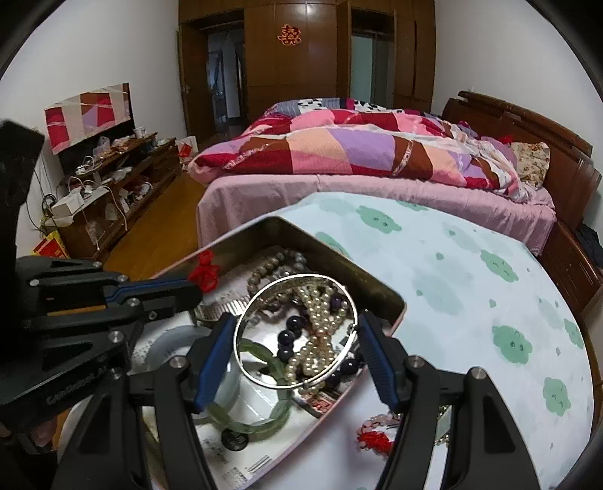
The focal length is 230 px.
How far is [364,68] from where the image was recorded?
8.841 ft

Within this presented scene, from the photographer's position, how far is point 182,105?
7.960 feet

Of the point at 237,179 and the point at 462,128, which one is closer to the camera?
the point at 237,179

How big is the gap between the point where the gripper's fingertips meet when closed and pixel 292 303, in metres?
0.07

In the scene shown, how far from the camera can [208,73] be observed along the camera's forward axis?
2776mm

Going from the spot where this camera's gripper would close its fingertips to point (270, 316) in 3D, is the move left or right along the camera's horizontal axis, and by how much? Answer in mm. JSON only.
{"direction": "left", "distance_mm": 21}

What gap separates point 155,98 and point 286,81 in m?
1.68

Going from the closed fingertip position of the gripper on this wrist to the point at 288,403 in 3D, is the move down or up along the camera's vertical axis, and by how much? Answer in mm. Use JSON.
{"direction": "down", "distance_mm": 59}

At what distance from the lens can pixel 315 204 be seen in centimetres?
32.3

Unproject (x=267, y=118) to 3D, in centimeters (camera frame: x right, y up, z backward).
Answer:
(-17.1, 89.9, -129.4)

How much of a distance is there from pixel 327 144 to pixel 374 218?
0.57 metres

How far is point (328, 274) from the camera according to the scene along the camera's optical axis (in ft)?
0.66

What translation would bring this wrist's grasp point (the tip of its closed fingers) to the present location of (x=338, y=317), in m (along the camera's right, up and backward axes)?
(0.034, -0.012, -0.051)

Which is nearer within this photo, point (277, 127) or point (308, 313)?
point (308, 313)

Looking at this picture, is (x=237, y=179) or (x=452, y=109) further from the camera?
(x=452, y=109)

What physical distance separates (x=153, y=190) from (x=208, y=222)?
1.24 metres

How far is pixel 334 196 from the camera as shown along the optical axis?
1.118 feet

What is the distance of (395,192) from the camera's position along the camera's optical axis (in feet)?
2.43

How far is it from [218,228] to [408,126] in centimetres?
103.1

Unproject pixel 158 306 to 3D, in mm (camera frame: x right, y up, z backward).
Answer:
(-73, -26, -106)

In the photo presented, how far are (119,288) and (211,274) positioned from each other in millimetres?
63

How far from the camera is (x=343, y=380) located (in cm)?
14.2

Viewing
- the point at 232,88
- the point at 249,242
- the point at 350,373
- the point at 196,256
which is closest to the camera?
the point at 350,373

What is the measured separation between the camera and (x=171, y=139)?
1747 mm

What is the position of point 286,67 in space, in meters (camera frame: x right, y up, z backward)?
(-0.105, 2.489, -2.267)

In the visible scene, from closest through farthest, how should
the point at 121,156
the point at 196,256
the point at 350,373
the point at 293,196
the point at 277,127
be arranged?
the point at 350,373, the point at 196,256, the point at 293,196, the point at 277,127, the point at 121,156

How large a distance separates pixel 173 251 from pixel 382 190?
43.49 inches
